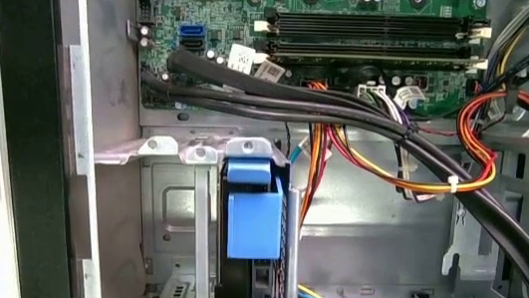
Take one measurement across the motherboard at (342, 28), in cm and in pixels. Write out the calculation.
True size ≈ 23.5 cm
Endpoints: (139, 28), (489, 28)
Size in the image = 489 - 139 = 350 px
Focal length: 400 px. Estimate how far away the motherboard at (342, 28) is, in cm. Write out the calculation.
Depth = focal length × true size / size in the image = 400 × 23.5 / 350 = 26.9 cm
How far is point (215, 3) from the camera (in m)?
0.272
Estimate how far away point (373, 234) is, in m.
0.320
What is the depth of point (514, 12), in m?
0.284
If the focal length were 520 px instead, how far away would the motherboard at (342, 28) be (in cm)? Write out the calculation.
Depth = focal length × true size / size in the image = 520 × 23.5 / 350 = 34.9 cm
